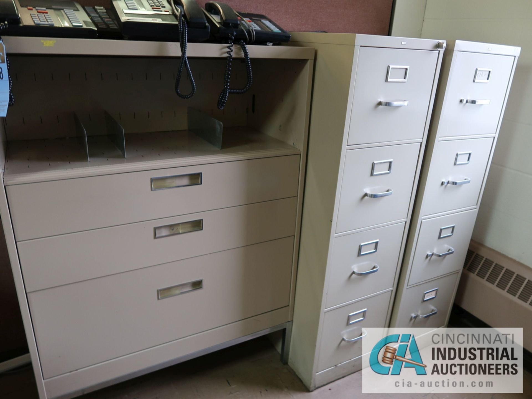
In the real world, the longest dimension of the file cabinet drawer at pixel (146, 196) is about 3 ft.
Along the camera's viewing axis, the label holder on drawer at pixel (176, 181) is 6 ft out.
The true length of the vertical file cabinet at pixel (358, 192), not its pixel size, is 4 ft.
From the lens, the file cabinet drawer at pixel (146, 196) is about 6 ft away.
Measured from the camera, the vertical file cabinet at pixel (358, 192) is 6 ft away.
